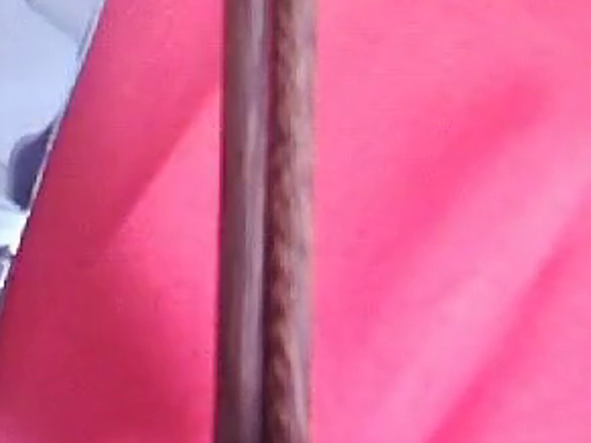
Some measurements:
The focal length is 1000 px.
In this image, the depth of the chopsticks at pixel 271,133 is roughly 10.8cm.
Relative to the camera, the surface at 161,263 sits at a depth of 13.5cm.
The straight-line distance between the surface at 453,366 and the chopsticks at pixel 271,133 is 5.0cm.
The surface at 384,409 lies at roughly 13.8cm from the camera.
